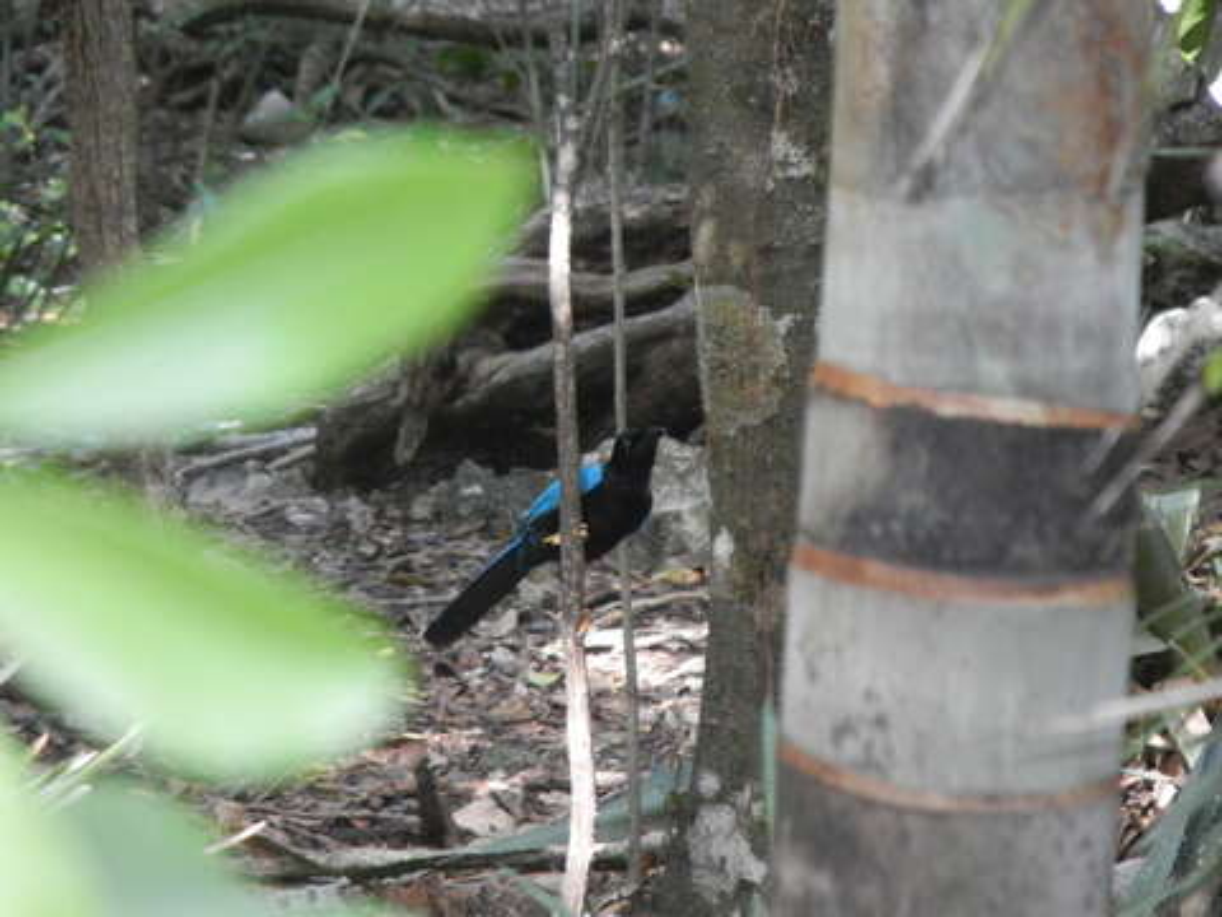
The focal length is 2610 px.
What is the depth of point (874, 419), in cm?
134.4
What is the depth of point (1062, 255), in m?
1.333
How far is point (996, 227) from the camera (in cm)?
133.2
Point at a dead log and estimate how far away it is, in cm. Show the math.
Location: (507, 403)
Endpoints: (319, 444), (691, 357)
Apparent span = √((691 − 319)² + (444 − 357)²) = 382 px
True span ≈ 49.5 cm
Depth = focal length × true span ÷ apparent span = 2610 × 49.5 ÷ 382 = 338.2 cm
